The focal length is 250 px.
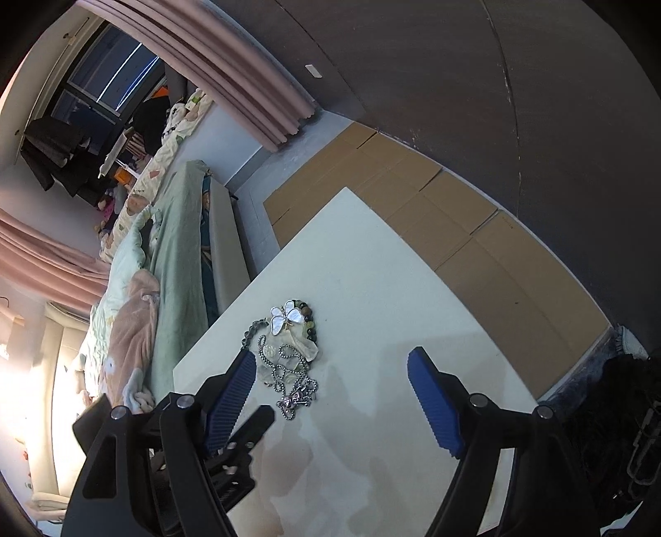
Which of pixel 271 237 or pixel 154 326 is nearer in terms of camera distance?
pixel 154 326

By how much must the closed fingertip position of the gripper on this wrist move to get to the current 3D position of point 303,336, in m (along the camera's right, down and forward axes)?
(-0.028, 0.016, 0.118)

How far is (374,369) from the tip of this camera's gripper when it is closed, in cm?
8.5

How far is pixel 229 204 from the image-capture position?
134.3cm

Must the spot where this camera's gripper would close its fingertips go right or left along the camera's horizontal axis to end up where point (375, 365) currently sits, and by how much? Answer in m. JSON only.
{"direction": "right", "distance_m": 0.036}

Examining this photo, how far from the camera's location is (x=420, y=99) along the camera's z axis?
532 mm

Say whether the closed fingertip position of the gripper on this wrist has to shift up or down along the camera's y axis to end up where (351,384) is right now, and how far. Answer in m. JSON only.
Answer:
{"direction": "down", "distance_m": 0.050}

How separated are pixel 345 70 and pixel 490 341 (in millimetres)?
1001

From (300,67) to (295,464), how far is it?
5.125ft

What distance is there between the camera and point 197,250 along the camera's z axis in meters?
0.783

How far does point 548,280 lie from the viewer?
1.492ft

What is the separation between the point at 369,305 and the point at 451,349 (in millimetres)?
83

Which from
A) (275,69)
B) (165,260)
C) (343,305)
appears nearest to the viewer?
(343,305)

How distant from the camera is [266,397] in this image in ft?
0.836

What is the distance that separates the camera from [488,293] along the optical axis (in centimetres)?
54.6

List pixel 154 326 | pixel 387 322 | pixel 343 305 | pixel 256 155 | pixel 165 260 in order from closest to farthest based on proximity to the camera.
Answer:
pixel 387 322 → pixel 343 305 → pixel 154 326 → pixel 165 260 → pixel 256 155

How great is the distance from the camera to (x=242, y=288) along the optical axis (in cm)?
85.8

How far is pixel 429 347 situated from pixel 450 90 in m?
0.563

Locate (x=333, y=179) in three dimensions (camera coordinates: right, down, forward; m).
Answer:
(0.013, -0.465, 1.069)

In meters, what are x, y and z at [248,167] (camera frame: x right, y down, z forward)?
(-0.571, -0.800, 1.571)

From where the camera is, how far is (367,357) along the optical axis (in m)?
0.206

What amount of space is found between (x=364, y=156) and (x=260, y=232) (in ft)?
2.063

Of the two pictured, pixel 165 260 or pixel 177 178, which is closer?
pixel 165 260

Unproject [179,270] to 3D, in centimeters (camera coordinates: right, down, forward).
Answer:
(-43.1, -3.7, 63.5)

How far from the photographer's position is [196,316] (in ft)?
1.895

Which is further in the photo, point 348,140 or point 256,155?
point 256,155

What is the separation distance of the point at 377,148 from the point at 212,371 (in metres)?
1.035
